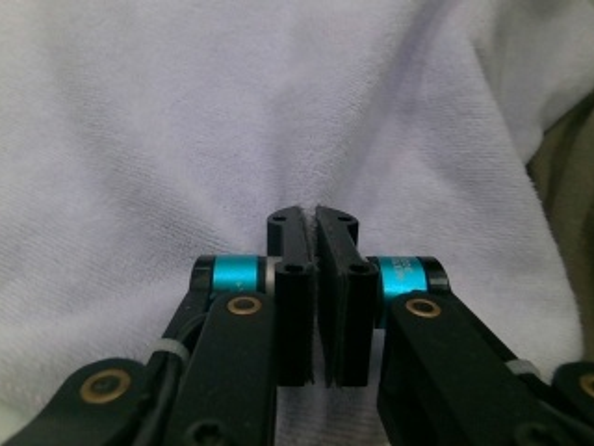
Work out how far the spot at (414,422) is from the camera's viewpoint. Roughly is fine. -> 69 mm
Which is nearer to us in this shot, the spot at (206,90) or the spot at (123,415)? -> the spot at (123,415)
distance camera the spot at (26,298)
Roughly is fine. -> 89 mm
